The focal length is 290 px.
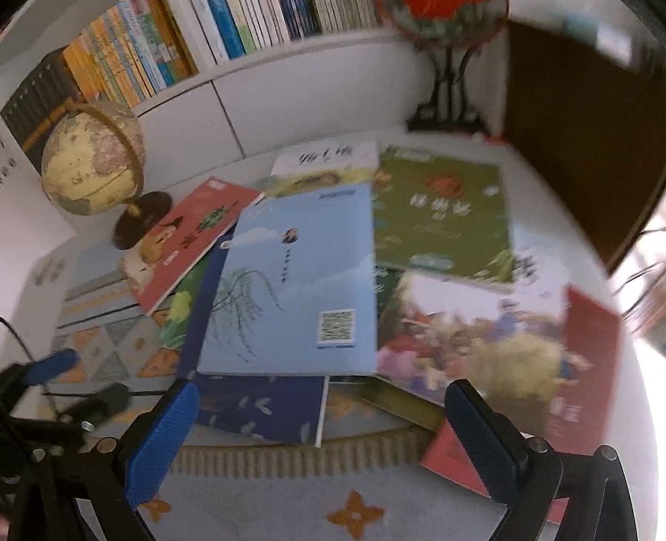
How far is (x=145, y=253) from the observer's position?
0.387m

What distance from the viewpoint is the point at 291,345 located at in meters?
0.227

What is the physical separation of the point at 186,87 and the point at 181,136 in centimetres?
10.0

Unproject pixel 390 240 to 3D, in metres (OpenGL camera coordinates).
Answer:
(0.056, 0.029, -0.278)

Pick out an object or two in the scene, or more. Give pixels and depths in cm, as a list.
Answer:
- globe (91, 163): 27.1 cm
- light blue book (297, 289): 25.8 cm

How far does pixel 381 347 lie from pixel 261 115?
0.430m

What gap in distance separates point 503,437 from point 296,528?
0.648 ft

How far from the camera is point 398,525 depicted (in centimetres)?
15.2

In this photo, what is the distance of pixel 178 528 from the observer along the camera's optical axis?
0.160 m

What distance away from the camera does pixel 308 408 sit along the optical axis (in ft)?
0.645

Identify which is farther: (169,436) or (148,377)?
(148,377)

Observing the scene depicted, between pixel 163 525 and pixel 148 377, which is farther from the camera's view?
pixel 148 377

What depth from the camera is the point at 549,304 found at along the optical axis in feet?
0.718

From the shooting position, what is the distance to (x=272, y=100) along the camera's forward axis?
16.76 inches

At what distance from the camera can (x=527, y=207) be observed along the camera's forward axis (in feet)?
1.037

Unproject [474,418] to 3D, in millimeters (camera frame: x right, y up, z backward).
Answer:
(46, -46, -78)

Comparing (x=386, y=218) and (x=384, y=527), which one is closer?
(x=384, y=527)

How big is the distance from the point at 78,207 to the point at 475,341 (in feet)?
1.706
